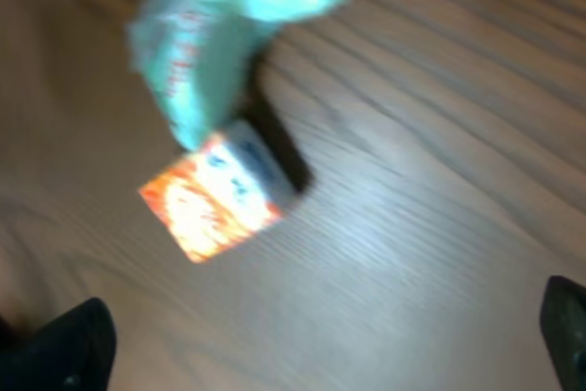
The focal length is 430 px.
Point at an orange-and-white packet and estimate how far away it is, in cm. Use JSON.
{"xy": [221, 194], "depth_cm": 21.5}
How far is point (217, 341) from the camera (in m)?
0.305
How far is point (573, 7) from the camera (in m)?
0.149
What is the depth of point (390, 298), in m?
0.226
